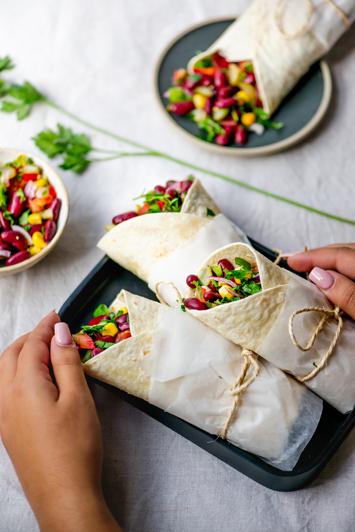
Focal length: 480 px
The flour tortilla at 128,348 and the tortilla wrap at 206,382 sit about 5.8 cm from each other.
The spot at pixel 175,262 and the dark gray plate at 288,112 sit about 22.0 cm from each other.
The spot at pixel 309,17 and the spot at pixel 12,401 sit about 43.7 cm from each other.
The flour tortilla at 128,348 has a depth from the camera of 32.8 cm.
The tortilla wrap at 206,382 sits 32.8 cm from the camera.
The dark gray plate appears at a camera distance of 47.8 cm.
